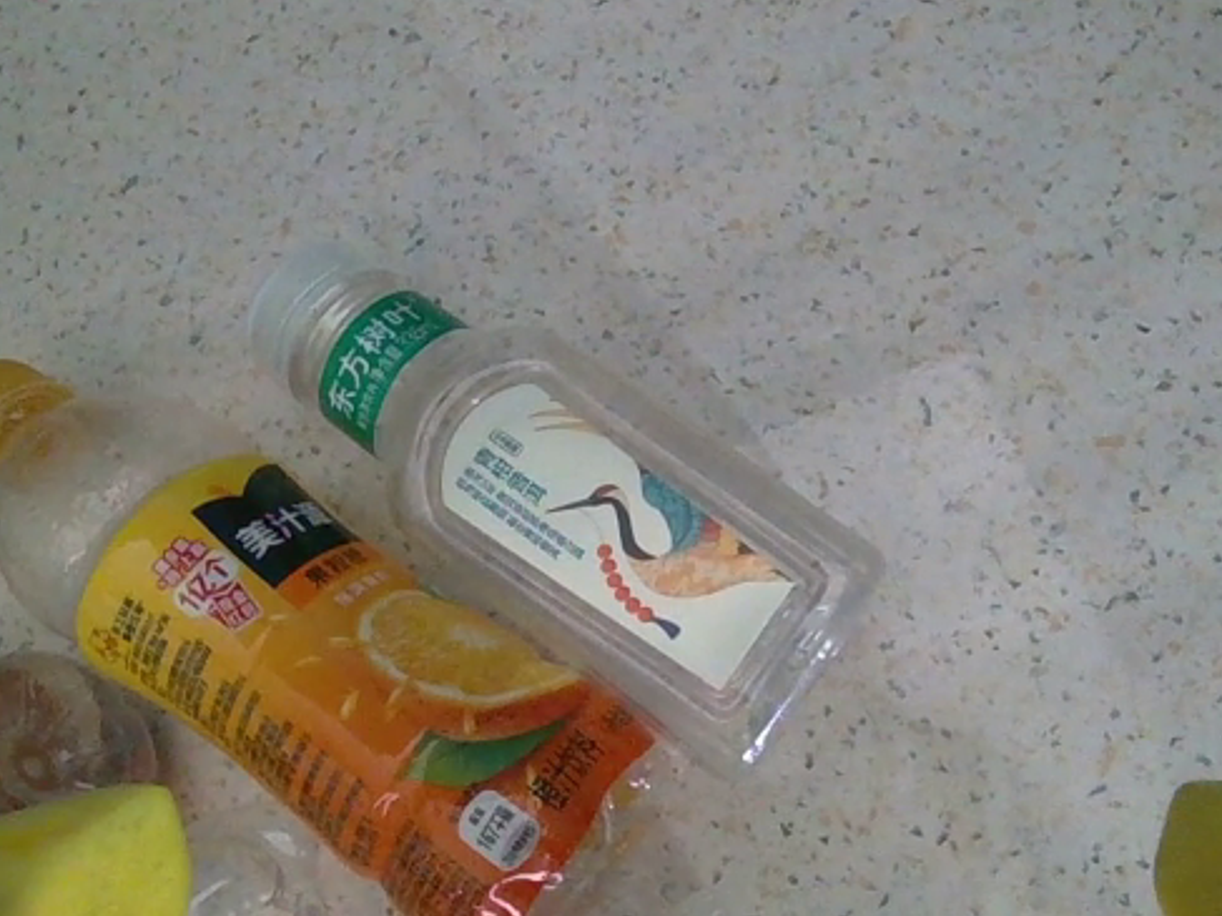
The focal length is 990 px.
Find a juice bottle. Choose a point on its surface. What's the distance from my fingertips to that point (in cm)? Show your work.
Where the fingertips would meet: pixel (668, 834), depth: about 9.3 cm
Juice bottle: pixel (452, 759), depth: about 19.2 cm
Ahead = object depth - fingertip depth = 19.2 - 9.3 = 9.9 cm
Right of the fingertips: about -4.1 cm
Down from the fingertips: about 2.2 cm
Total distance = sqrt(ahead^2 + right^2 + down^2) = sqrt(9.9^2 + (-4.1)^2 + 2.2^2) = 10.9 cm
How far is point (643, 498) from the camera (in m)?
0.20
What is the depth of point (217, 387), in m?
0.29
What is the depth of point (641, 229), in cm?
27.6
